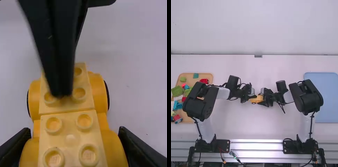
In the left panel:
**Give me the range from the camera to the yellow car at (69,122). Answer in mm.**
About 72 mm.

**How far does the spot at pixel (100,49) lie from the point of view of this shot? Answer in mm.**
About 175 mm.

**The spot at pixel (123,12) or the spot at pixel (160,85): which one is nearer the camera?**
The spot at pixel (160,85).

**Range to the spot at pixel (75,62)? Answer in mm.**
About 161 mm.

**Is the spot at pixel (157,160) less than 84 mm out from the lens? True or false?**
True.

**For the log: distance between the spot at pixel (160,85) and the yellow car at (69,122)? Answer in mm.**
About 109 mm.

